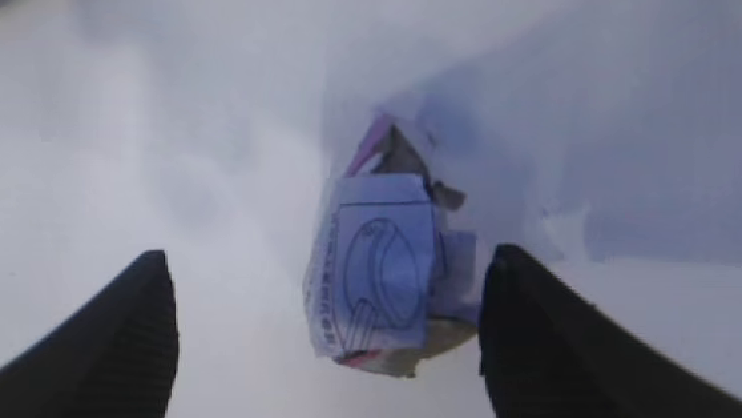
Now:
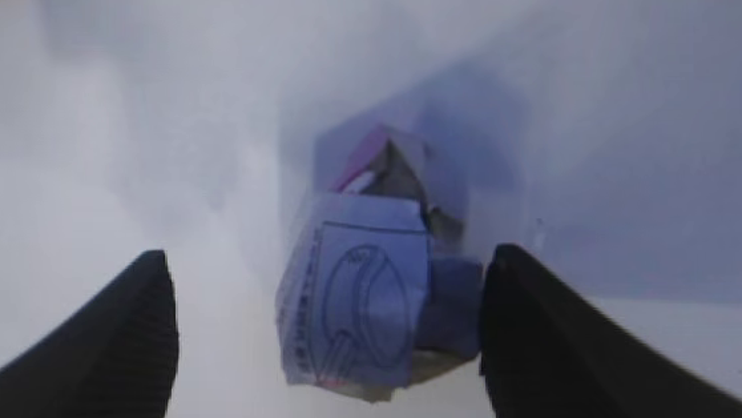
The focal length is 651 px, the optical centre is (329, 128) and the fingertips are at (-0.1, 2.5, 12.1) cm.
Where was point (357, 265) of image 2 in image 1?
[371, 238]
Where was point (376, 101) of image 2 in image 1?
[391, 93]
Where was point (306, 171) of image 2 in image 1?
[329, 154]
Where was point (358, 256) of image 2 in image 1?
[371, 229]
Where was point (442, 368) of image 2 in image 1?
[459, 339]
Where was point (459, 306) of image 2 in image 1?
[468, 279]
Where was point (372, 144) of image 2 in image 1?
[379, 129]
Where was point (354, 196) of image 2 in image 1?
[366, 176]
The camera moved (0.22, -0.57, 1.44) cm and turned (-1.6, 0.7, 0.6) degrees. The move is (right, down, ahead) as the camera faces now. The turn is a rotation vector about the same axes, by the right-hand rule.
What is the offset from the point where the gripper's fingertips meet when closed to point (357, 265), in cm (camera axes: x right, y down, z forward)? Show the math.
Match in image 1: (371, 238)
Lens distortion: small
Corrected for the turn = (371, 238) rotated by (1.6, -0.7, -0.6) degrees = (364, 219)
Disparity in y = 219 - 265 = -46 px
Pixels from centre = 219 - 128 = 91 px
Depth = (focal length * move down - pixels from centre * move ahead) / disparity = (651 * (-0.57) - 91 * 1.44) / (-46) = (-371.07 - 131.04) / (-46) = -502.11 / (-46) = 10.9 cm
Right of the camera = (x - centre x) * depth / focal length = (357 - 329) * 10.9 / 651 = 0.5 cm
Down from the camera = (y - centre y) * depth / focal length = (265 - 128) * 10.9 / 651 = 2.3 cm
From the fingertips = (right, down, depth) - fingertips = (0.5, 2.3, 10.9) - (-0.1, 2.5, 12.1) = (0.6, -0.2, -1.2) cm
Is that point where the fingertips would close? yes
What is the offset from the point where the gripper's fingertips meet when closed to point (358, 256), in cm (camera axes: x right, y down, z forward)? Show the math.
Match in image 1: (371, 229)
Lens distortion: small
Corrected for the turn = (371, 229) rotated by (1.6, -0.7, -0.6) degrees = (364, 210)
Disparity in y = 210 - 256 = -46 px
Pixels from centre = 210 - 128 = 82 px
Depth = (focal length * move down - pixels from centre * move ahead) / disparity = (651 * (-0.57) - 82 * 1.44) / (-46) = (-371.07 - 118.08) / (-46) = -489.15 / (-46) = 10.6 cm
Right of the camera = (x - centre x) * depth / focal length = (358 - 329) * 10.6 / 651 = 0.5 cm
Down from the camera = (y - centre y) * depth / focal length = (256 - 128) * 10.6 / 651 = 2.1 cm
From the fingertips = (right, down, depth) - fingertips = (0.5, 2.1, 10.6) - (-0.1, 2.5, 12.1) = (0.6, -0.4, -1.5) cm
Is that point where the fingertips would close? maybe
